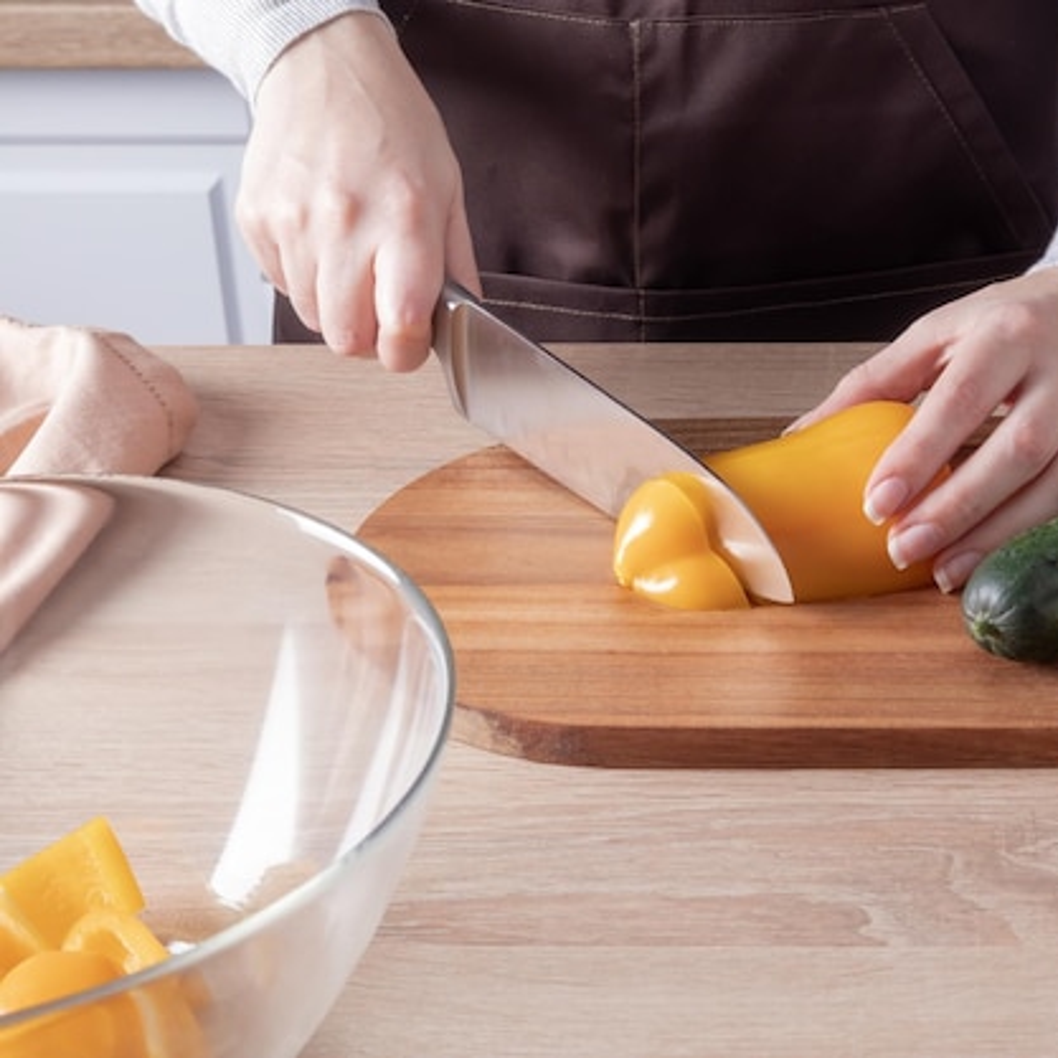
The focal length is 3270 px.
how long is the yellow bell pepper near column 787, row 511
Answer in m. Return JSON.
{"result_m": 0.14}
I need the width of the yellow bell pepper near column 787, row 511. Answer in m. Return JSON.
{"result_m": 0.06}
What's the kitchen knife near column 582, row 430's width, in m? Return JSON.
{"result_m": 0.04}
How far is it from the yellow bell pepper near column 787, row 511 over to the kitchen knife near column 582, row 430, in m? Return JSON.
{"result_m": 0.09}
How far is the wooden cutting board near column 841, row 650 from where the picture was taken, in m? Return JSON.
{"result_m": 1.27}
Looking at this photo, what's the depth of the kitchen knife near column 582, row 430, in m? Return JSON.
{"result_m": 1.35}
